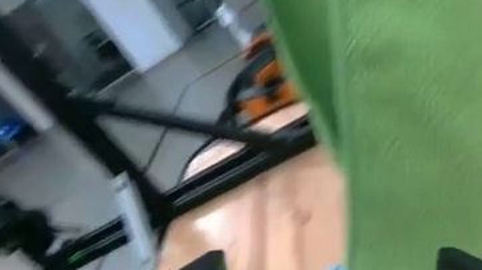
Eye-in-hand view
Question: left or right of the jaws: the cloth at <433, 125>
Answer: Right, as far as I can tell.

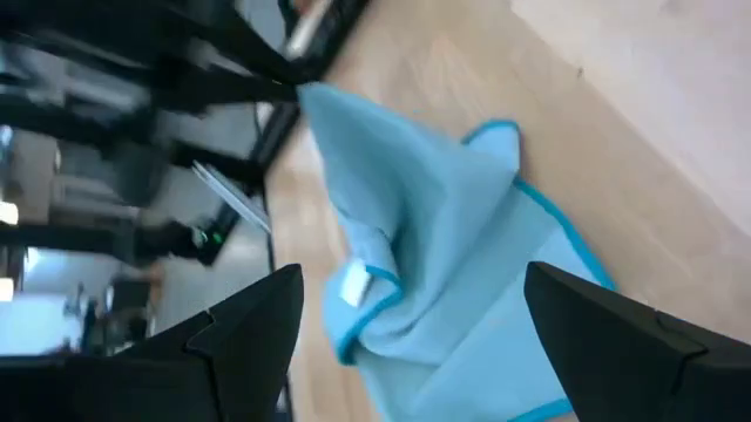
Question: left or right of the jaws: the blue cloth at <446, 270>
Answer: Right, as far as I can tell.

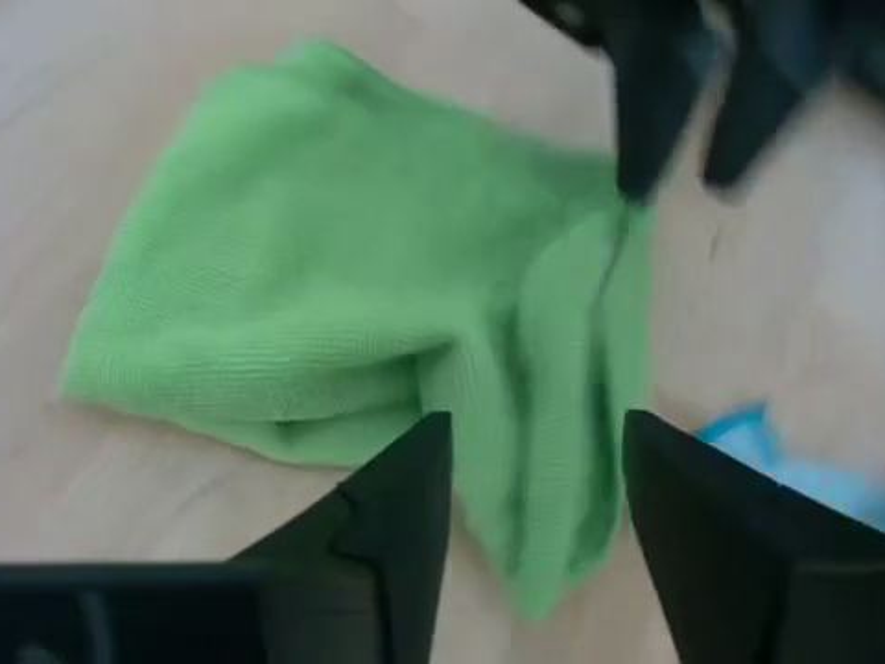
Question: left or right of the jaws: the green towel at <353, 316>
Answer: Left, as far as I can tell.

